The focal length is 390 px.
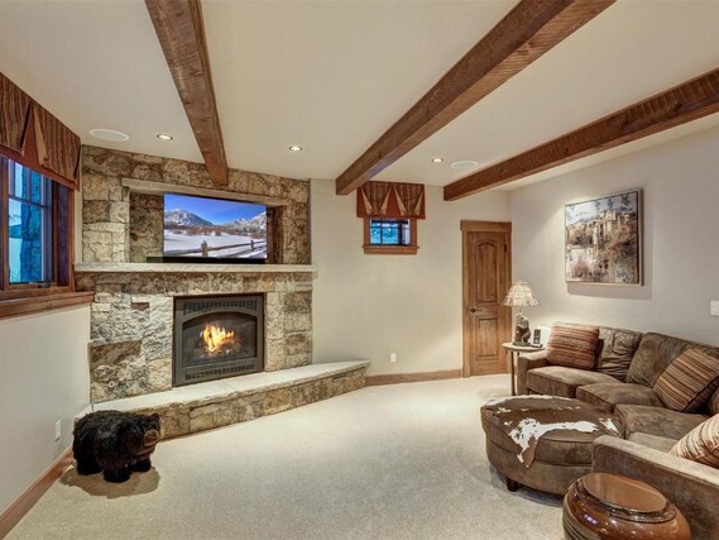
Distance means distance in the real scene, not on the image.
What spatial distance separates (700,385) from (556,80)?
2.28 meters

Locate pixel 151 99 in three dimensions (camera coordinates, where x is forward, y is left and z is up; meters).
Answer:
(2.52, 1.35, 1.10)

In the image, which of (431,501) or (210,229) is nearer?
(431,501)

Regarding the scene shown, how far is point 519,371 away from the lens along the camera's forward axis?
4130mm

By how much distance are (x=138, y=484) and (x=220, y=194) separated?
9.01ft

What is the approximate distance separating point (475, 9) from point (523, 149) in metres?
2.25

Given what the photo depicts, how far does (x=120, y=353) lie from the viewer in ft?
11.5

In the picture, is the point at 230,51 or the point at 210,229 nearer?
the point at 230,51

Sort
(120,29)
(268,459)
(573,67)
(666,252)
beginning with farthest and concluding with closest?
(666,252) > (268,459) > (573,67) > (120,29)

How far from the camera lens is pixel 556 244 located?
4.79 m

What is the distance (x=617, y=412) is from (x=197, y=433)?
338 centimetres

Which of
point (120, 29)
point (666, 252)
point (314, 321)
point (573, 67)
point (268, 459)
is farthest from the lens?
point (314, 321)

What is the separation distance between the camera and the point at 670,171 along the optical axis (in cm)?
352

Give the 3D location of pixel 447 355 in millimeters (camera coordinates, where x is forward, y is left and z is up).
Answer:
(5358, -1209, -1177)

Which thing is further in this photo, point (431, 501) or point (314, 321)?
point (314, 321)

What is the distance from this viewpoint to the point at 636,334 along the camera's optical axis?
3.70m

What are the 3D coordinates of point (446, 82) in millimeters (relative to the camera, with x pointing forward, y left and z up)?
(2282, -508, 1091)

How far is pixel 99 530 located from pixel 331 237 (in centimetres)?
344

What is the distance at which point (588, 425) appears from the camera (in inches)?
98.0

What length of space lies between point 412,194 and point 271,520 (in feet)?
13.0

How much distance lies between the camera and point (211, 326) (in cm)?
415

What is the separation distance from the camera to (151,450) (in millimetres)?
2735

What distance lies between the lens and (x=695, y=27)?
1879mm
